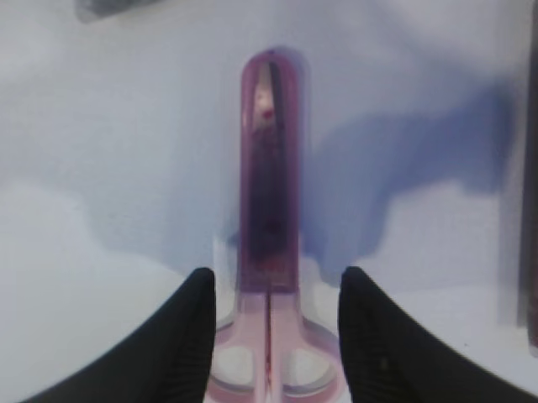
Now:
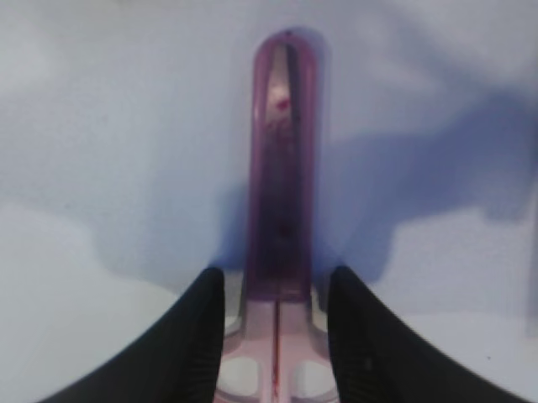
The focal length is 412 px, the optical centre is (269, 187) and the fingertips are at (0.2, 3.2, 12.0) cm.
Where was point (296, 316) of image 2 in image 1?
[286, 306]
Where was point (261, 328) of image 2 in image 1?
[254, 319]
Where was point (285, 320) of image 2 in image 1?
[276, 310]
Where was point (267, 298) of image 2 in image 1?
[259, 290]
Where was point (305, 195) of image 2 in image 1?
[291, 193]
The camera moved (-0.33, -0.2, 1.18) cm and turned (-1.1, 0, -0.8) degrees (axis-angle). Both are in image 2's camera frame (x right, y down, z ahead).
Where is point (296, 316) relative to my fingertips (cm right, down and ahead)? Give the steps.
Match in image 1: (286, 306)
Lens distortion: small
With the camera's turn undone = (286, 306) rotated by (1.1, 0, 0.8) degrees = (284, 298)
Disparity in y = 298 - 316 = -18 px
Pixels from centre = 298 - 187 = 111 px
Depth = (focal length * move down - pixels from centre * move ahead) / disparity = (412 * (-0.2) - 111 * 1.18) / (-18) = (-82.4 - 130.98) / (-18) = -213.38 / (-18) = 11.9 cm
Right of the camera = (x - centre x) * depth / focal length = (296 - 269) * 11.9 / 412 = 0.8 cm
Down from the camera = (y - centre y) * depth / focal length = (316 - 187) * 11.9 / 412 = 3.7 cm
Offset = (right, down, depth) - fingertips = (0.8, 3.7, 11.9) - (0.2, 3.2, 12.0) = (0.6, 0.5, -0.1) cm
Between the fingers? yes
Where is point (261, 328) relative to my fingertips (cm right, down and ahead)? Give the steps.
Match in image 1: (254, 319)
Lens distortion: small
With the camera's turn undone = (254, 319) rotated by (1.1, 0, 0.8) degrees = (252, 310)
Disparity in y = 310 - 328 = -18 px
Pixels from centre = 310 - 187 = 123 px
Depth = (focal length * move down - pixels from centre * move ahead) / disparity = (412 * (-0.2) - 123 * 1.18) / (-18) = (-82.4 - 145.14) / (-18) = -227.54 / (-18) = 12.6 cm
Right of the camera = (x - centre x) * depth / focal length = (261 - 269) * 12.6 / 412 = -0.2 cm
Down from the camera = (y - centre y) * depth / focal length = (328 - 187) * 12.6 / 412 = 4.3 cm
Offset = (right, down, depth) - fingertips = (-0.2, 4.3, 12.6) - (0.2, 3.2, 12.0) = (-0.4, 1.1, 0.6) cm
Between the fingers? maybe
